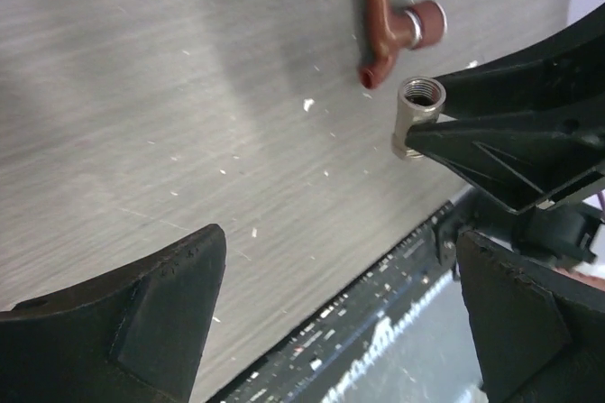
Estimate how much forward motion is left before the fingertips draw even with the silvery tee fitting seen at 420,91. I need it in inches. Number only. 4.0
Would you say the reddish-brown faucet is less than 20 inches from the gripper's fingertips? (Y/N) Y
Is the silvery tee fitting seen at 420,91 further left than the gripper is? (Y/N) N
